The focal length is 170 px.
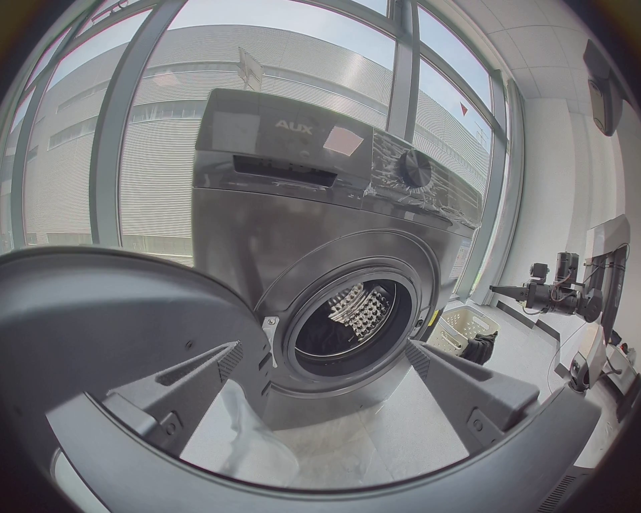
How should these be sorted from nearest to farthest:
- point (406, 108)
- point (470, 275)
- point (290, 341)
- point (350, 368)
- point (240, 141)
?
point (240, 141) < point (290, 341) < point (350, 368) < point (406, 108) < point (470, 275)

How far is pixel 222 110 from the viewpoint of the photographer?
13.5 centimetres

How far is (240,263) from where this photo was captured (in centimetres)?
20.5

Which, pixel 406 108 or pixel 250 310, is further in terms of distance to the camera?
pixel 406 108

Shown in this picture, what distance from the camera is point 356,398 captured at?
17.90 inches

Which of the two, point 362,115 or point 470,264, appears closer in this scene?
point 362,115

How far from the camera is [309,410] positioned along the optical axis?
39.9cm

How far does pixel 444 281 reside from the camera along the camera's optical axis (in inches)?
14.40

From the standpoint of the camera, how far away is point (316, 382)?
35.5 centimetres

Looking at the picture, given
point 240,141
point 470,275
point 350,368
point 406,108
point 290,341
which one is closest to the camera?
point 240,141

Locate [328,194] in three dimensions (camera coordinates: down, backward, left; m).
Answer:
(-0.075, -0.205, -0.010)

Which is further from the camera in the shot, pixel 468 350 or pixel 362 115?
pixel 362 115

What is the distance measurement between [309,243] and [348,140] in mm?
140

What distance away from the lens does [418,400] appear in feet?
1.87

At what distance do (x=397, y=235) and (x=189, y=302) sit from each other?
28.2cm

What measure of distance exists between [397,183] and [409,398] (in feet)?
2.87

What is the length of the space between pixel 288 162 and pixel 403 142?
0.18 meters

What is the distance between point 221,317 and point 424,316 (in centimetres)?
46.1

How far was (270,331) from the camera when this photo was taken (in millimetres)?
262

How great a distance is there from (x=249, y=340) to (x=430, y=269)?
1.185 feet

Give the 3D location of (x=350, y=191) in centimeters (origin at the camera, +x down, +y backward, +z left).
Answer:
(-8.2, -21.0, -3.9)

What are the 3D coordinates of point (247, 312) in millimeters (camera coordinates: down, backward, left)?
(58, -167, 75)

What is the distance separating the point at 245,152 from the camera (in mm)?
153
